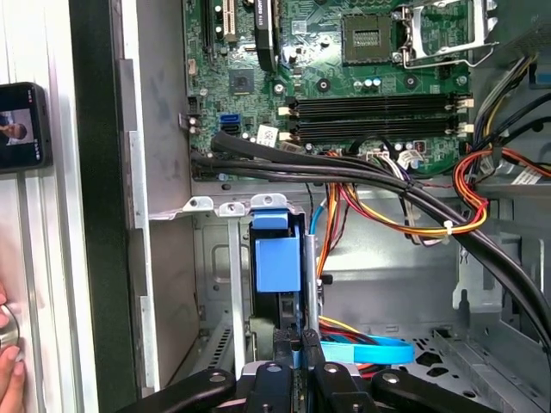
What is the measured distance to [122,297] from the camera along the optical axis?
152mm

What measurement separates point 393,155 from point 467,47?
0.10 m

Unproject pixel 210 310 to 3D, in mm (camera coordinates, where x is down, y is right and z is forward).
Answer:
(96, -63, 327)

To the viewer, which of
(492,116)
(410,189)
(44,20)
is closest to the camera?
(410,189)

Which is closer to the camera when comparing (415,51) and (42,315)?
(415,51)

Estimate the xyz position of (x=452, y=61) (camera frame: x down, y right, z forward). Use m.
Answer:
(-0.125, 0.148, 0.283)

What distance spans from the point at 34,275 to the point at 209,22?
29.8cm

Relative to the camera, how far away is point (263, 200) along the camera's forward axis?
16.3 centimetres

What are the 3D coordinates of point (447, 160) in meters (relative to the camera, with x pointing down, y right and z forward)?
(-0.044, 0.151, 0.298)

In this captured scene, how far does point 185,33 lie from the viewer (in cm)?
30.1

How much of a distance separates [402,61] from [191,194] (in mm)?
221

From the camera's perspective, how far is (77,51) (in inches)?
5.79

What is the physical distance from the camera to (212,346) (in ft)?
0.90

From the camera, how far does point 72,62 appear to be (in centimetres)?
14.8

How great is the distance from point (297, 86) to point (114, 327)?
9.29 inches

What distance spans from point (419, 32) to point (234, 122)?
0.574ft

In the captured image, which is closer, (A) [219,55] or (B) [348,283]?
(A) [219,55]

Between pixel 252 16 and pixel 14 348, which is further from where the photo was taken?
pixel 14 348

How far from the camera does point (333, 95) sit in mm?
298

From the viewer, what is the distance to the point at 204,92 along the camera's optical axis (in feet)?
0.99

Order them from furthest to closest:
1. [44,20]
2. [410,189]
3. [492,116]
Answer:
1. [44,20]
2. [492,116]
3. [410,189]

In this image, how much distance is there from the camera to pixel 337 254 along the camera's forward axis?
12.77 inches

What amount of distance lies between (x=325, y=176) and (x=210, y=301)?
0.17m
